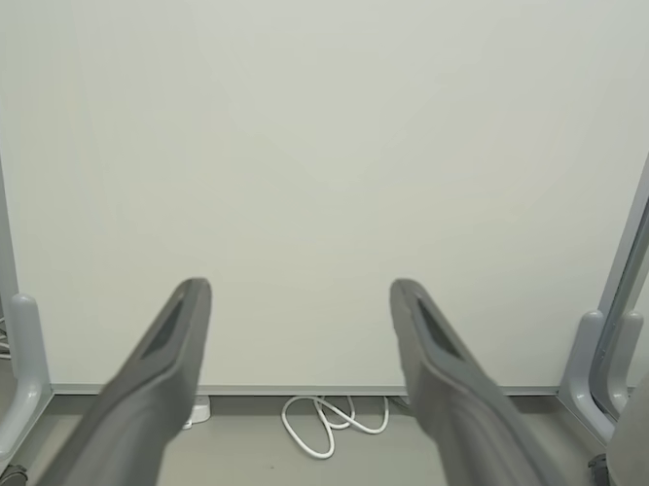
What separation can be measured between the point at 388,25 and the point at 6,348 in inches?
38.60

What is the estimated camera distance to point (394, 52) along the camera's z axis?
658 millimetres

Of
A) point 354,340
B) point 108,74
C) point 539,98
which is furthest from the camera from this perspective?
point 354,340

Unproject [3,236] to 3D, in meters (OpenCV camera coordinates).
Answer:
(-0.475, -0.010, 0.687)

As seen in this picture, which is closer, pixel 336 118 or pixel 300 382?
pixel 336 118

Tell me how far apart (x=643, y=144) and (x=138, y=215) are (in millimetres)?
782

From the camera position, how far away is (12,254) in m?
0.700

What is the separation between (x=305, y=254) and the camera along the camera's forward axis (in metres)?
0.747

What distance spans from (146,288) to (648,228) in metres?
0.834

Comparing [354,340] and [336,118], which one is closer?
[336,118]

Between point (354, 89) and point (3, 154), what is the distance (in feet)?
1.636

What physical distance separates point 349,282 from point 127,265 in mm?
349

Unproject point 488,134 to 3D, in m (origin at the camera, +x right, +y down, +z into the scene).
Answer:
(0.244, -0.161, 0.712)

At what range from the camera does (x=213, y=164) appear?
685 millimetres

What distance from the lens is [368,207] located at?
0.732 m

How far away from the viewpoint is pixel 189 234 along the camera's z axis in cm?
71.7

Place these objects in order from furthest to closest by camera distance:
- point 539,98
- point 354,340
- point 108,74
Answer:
point 354,340 > point 539,98 > point 108,74

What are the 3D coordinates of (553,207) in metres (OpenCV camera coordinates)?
(0.366, -0.057, 0.765)

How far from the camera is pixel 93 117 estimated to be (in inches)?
25.41

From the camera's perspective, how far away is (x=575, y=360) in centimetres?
87.4

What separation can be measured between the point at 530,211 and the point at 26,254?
0.784 meters

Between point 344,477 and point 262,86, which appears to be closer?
point 262,86

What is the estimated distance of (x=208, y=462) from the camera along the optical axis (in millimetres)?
751
